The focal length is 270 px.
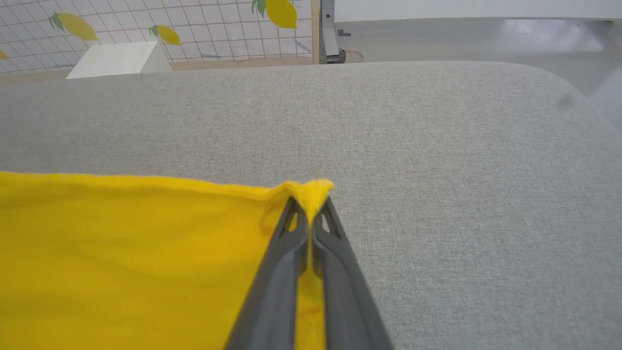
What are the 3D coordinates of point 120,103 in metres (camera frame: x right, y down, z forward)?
(-0.214, -0.080, 0.292)

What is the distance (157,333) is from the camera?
0.16 m

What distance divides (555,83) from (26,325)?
0.54 meters

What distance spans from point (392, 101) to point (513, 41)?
98.2cm

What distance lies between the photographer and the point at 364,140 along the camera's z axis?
257 millimetres

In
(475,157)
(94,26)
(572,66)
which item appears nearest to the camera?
(475,157)

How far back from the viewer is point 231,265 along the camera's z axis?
0.588 feet

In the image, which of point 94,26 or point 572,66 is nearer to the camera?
point 94,26

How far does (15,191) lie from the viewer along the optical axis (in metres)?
0.20

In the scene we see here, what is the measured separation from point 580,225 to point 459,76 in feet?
0.62

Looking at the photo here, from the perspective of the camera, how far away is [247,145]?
253 mm

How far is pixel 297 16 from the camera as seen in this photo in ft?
2.31

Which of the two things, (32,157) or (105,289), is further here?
(32,157)

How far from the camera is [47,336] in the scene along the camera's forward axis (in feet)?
0.52

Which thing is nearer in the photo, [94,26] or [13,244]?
[13,244]

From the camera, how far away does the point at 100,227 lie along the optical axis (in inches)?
7.60

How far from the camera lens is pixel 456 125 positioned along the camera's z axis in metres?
0.27

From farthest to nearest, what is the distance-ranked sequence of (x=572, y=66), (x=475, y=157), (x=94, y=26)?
(x=572, y=66) > (x=94, y=26) > (x=475, y=157)

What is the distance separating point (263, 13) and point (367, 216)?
2.239 feet

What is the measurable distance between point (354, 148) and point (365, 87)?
0.09 m

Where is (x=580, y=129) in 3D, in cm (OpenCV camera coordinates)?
(27.2, -4.6, 27.6)

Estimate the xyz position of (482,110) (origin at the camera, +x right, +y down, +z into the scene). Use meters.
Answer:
(0.176, -0.067, 0.285)
